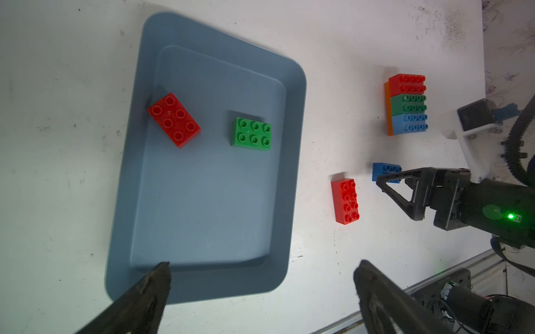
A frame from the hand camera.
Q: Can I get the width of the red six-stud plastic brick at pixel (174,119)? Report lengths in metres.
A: approx. 0.031 m
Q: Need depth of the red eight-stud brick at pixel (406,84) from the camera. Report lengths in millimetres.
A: approx. 323 mm
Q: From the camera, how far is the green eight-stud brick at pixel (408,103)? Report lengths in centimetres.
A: approx. 32.6 cm
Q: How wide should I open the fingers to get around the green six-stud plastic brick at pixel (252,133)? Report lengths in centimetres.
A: approx. 3.2 cm
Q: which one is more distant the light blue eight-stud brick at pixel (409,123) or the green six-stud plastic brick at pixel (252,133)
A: the light blue eight-stud brick
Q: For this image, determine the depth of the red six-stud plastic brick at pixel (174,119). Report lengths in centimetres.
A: approx. 20.3 cm
